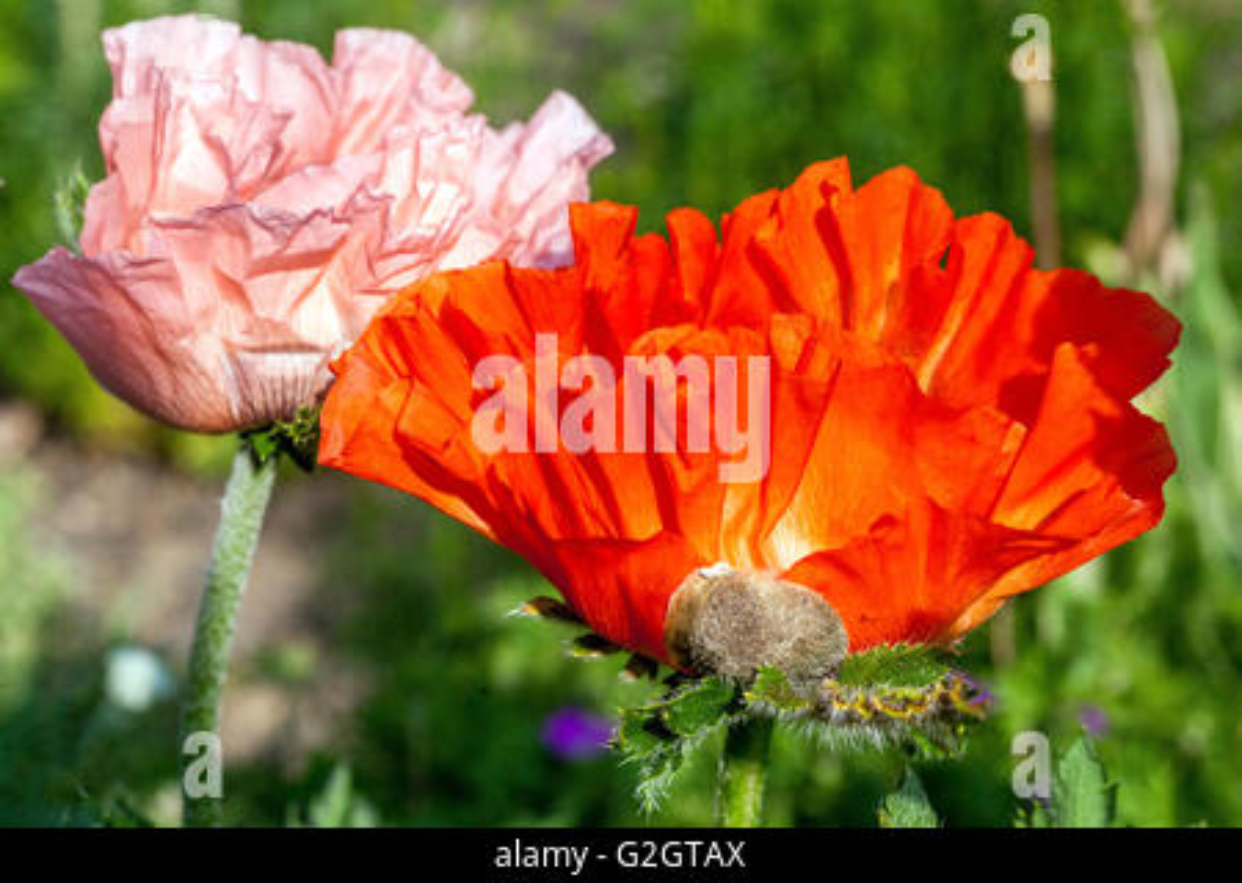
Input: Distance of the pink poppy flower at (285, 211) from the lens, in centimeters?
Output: 36.8 cm
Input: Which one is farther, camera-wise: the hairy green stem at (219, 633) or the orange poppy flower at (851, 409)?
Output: the hairy green stem
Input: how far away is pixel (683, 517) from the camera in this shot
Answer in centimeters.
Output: 34.0 cm
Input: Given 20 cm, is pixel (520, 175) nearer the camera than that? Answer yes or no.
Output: no
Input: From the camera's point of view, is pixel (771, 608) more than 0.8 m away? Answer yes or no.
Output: no
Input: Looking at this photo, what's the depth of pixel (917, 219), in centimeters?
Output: 37.0 cm
